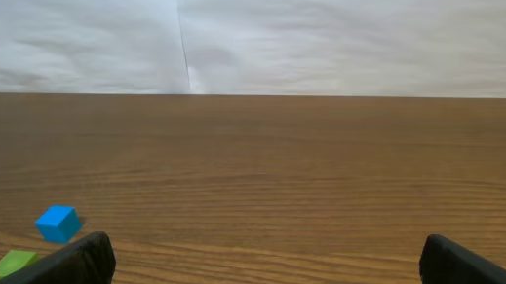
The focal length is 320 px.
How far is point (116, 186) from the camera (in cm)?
40.7
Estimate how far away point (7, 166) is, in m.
0.45
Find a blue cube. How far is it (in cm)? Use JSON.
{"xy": [57, 223], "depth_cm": 32.0}
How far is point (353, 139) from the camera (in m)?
0.48
